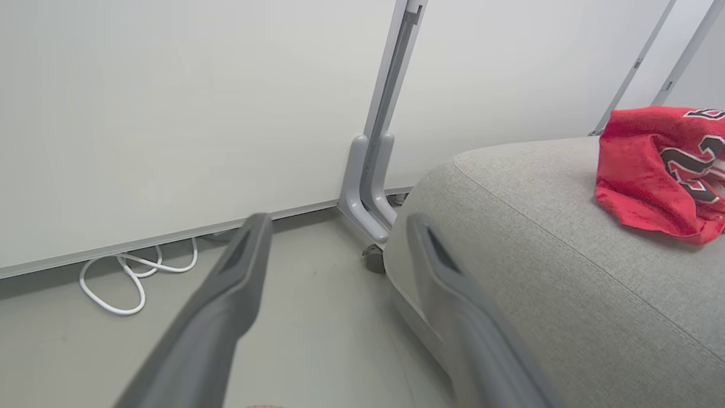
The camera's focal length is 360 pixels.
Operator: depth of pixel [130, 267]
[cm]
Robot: Approx. 63.9cm.
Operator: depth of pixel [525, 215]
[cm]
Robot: Approx. 43.3cm.
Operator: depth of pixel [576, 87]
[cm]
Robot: Approx. 113.9cm.
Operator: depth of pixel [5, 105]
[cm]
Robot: Approx. 39.8cm.
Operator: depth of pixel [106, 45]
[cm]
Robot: Approx. 42.5cm.
